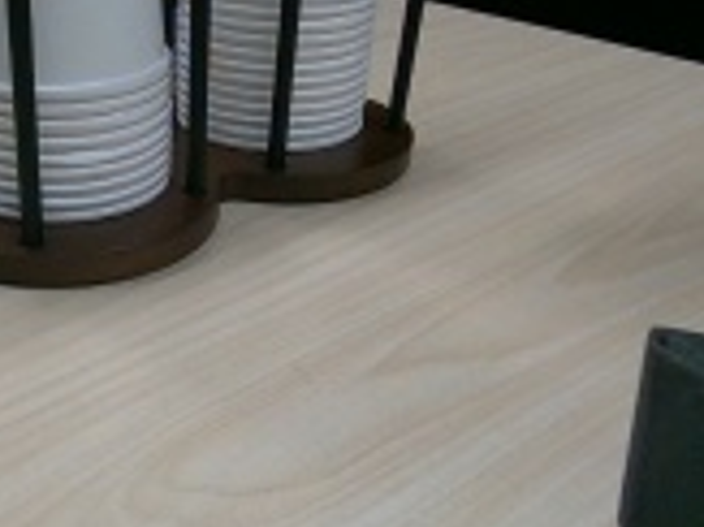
Question: What's the range from the camera to pixel [472, 498]? (Unit: inches) Just the number.
Answer: 8.6

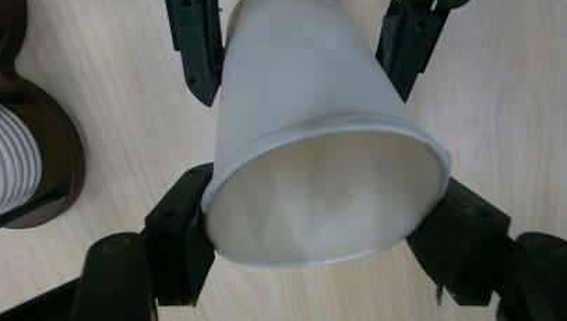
Question: What's the range from the camera to pixel [217, 306]? (Unit: inches) Just the number.
Answer: 9.1

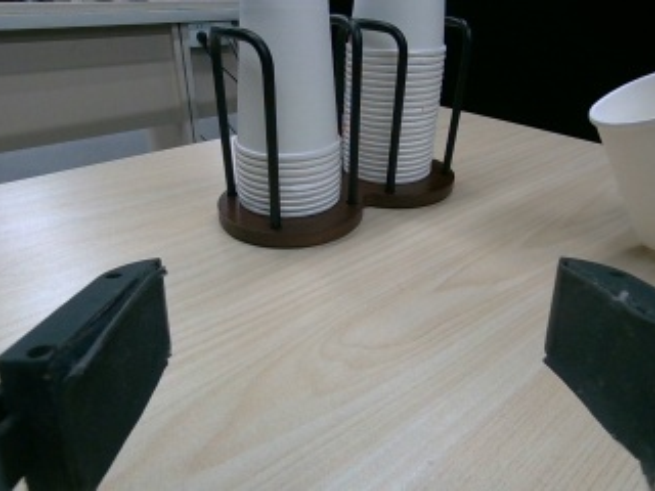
Question: What's the range from the camera to pixel [590, 440]? (Unit: inches) Just the number.
Answer: 6.7

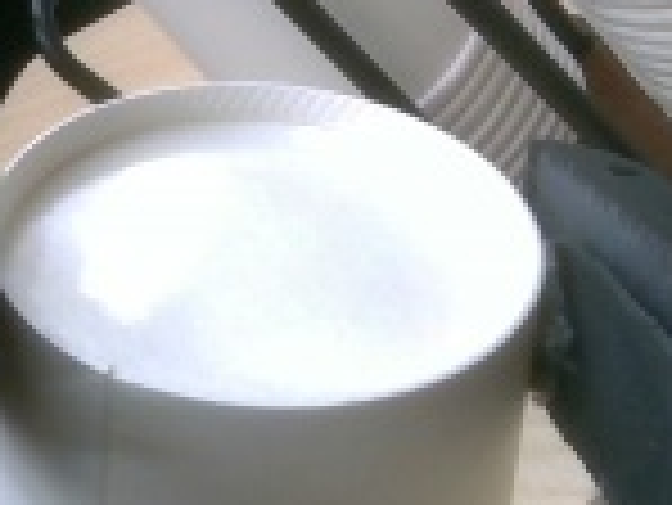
Question: What's the range from the camera to pixel [385, 412]? (Unit: inches) Just the number.
Answer: 3.0

